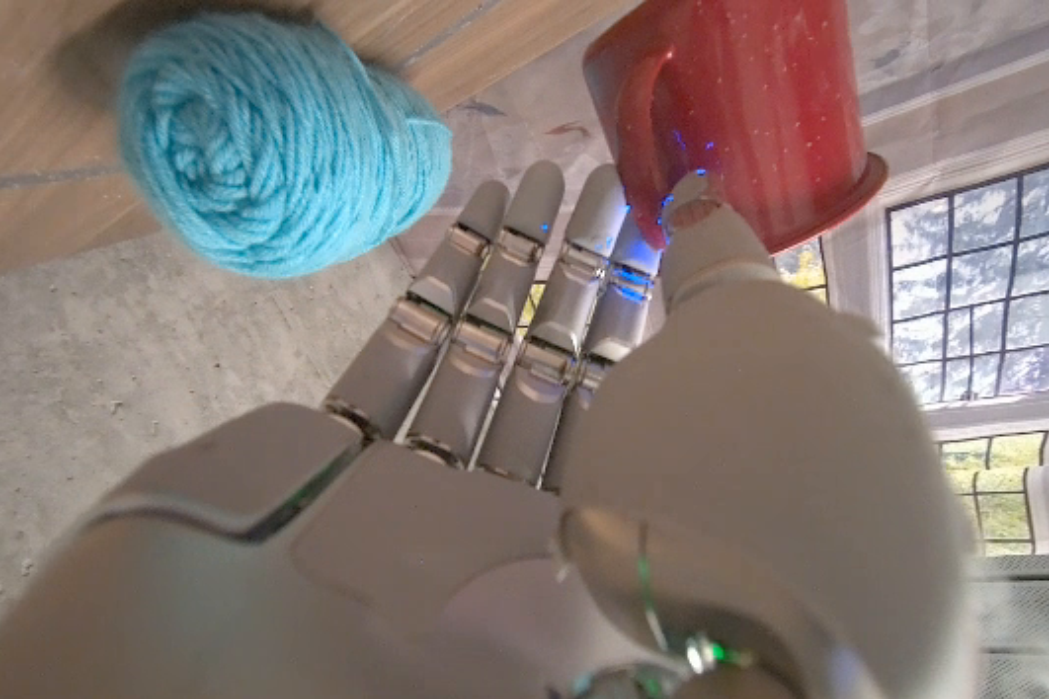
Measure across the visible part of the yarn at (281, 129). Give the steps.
Actual size ≈ 11.3 cm
Edge pixels: (194, 251), (344, 43)
Size in the image = √((344 − 194)² + (251 − 43)²) = 256 px
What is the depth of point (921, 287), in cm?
52.8
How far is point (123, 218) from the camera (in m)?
0.389
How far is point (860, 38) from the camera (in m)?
0.449
